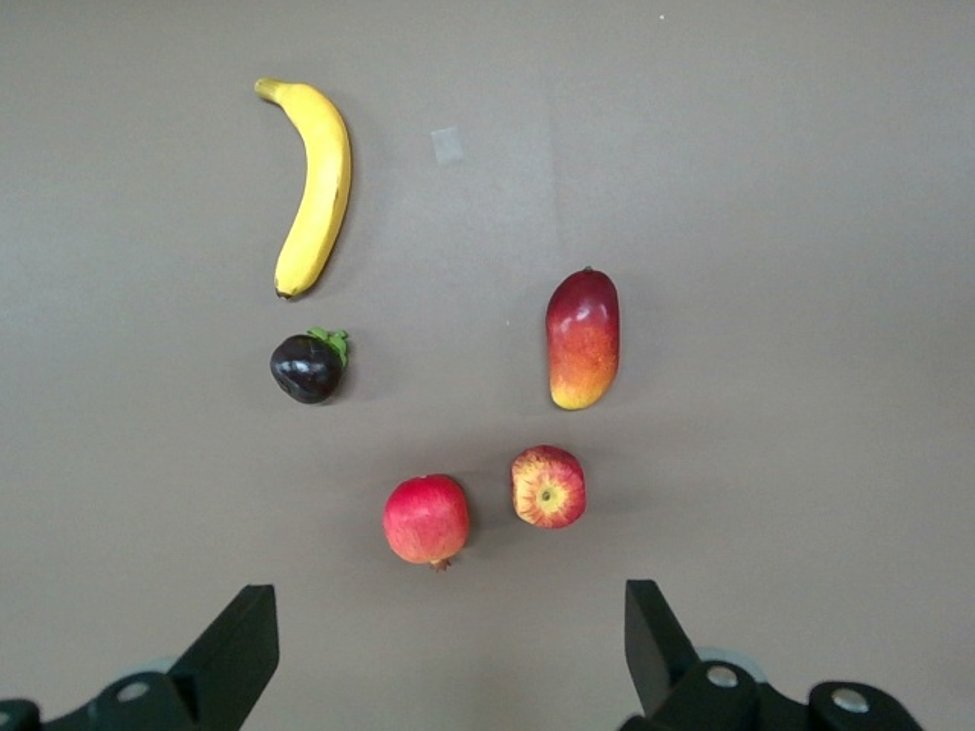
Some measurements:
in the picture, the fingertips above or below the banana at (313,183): below
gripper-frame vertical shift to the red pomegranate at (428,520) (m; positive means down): 0.094
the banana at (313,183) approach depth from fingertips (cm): 35.0
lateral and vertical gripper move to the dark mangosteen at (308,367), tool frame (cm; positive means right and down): -14.7, -3.6
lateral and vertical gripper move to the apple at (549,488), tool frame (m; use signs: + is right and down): 0.058, 0.065
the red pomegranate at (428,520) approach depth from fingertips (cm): 33.3
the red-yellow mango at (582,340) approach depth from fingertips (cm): 33.1
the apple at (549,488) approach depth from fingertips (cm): 32.9
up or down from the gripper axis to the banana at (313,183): up
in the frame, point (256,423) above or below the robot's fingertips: above
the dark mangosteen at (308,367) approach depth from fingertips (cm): 34.4
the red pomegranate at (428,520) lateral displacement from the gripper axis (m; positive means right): -0.044
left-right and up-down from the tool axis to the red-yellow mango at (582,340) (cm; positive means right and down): 8.5, -6.0
